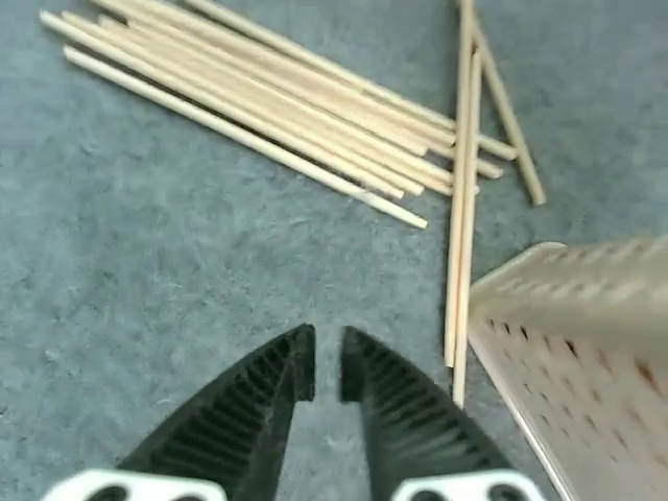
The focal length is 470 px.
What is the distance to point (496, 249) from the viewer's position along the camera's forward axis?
0.266 metres

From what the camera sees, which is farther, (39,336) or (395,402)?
(39,336)

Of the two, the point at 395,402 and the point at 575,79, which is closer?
the point at 395,402

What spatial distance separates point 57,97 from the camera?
239 millimetres

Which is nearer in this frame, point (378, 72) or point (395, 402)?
point (395, 402)

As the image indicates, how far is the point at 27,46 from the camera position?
9.39 inches

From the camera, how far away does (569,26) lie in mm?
281

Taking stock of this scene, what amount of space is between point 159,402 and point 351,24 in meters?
0.222

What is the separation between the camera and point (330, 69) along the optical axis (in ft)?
0.832

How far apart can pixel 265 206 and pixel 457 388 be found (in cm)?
14.0

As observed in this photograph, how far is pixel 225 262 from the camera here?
24.5cm

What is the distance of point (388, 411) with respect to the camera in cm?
9.6

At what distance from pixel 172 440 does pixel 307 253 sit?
168mm

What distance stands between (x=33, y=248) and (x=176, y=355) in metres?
0.086

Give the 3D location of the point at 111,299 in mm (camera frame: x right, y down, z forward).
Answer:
(-107, 26, 234)

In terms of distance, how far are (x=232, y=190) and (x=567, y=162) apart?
190mm

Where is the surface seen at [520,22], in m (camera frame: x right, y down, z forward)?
(0.110, -0.129, 0.277)

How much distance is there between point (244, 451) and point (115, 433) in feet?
0.572

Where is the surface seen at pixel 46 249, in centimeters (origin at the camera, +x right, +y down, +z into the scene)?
(-13.7, 0.2, 23.2)

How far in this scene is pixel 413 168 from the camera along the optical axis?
258 mm

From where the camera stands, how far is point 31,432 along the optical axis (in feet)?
0.727
